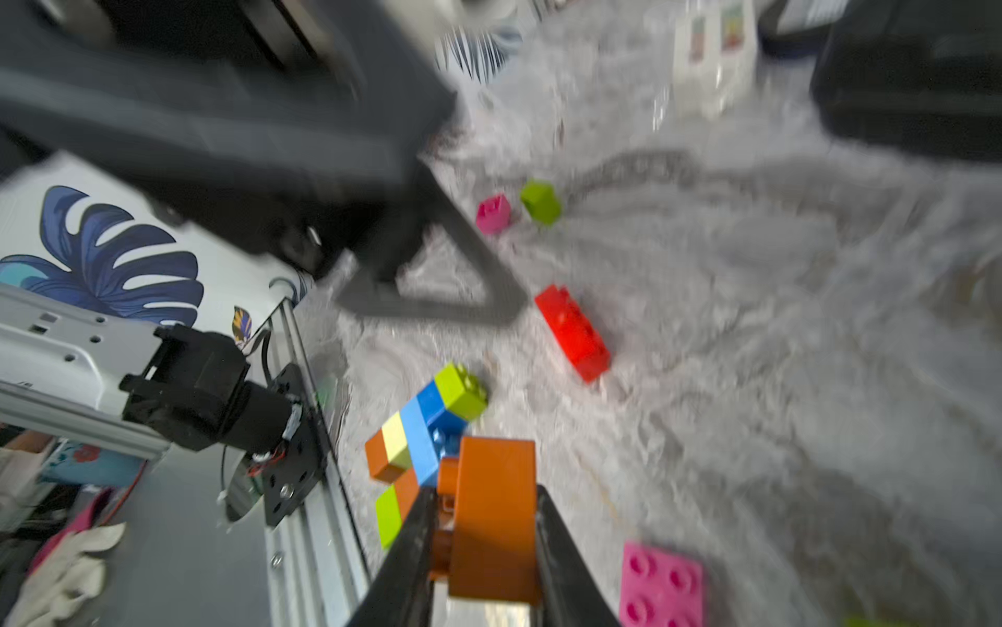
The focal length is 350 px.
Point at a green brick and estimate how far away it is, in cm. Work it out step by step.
Location: (464, 395)
Opposite edges: (439, 372), (482, 413)
Apparent span = sqrt((482 - 439)^2 + (413 - 372)^2) = 59 px
Actual span ≈ 4.4 cm
Depth = focal length * actual span / apparent span = 350 * 4.4 / 59 = 26.1 cm
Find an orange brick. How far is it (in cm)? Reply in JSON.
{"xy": [492, 569], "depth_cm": 8.0}
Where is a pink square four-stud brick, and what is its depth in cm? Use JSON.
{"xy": [663, 578], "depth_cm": 15.2}
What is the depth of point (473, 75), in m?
0.695
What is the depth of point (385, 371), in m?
0.373
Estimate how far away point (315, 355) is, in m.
0.481
